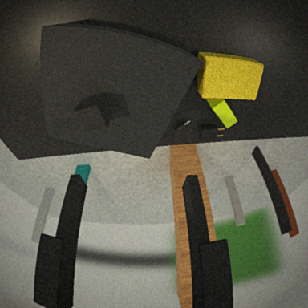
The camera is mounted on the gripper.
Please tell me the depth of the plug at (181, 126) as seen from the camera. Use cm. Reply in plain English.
Its depth is about 28.2 cm.

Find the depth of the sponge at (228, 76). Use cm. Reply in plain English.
The depth is 17.3 cm.

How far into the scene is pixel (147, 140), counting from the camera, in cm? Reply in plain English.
Roughly 23.6 cm from the viewpoint.

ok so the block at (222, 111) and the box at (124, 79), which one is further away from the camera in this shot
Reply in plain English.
The block, it's more distant.

